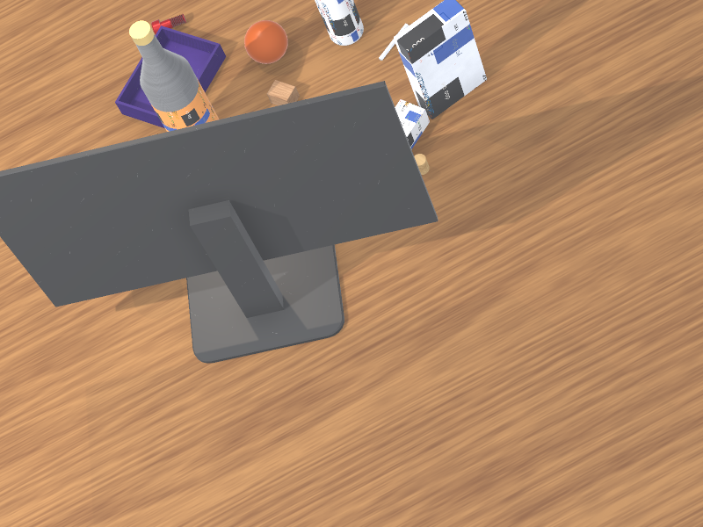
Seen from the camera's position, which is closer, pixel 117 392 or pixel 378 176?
pixel 378 176

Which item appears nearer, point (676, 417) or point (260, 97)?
point (676, 417)

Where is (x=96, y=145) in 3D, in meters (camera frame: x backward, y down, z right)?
(-3.021, -0.180, -0.388)

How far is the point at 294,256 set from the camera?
283.6 cm

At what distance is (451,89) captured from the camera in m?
2.877

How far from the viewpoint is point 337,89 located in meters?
2.968

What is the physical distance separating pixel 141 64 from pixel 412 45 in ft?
1.614

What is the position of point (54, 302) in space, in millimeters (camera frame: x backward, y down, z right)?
(-2757, 54, -412)

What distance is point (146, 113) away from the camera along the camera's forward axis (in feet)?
9.808

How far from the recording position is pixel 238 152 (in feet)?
8.169

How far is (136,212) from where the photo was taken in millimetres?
2583

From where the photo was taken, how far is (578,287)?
2.721m

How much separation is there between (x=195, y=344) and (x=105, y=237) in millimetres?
255

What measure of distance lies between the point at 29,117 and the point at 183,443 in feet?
2.090

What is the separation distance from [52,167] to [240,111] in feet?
1.872

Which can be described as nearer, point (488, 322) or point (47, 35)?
point (488, 322)

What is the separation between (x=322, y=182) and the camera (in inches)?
101.29
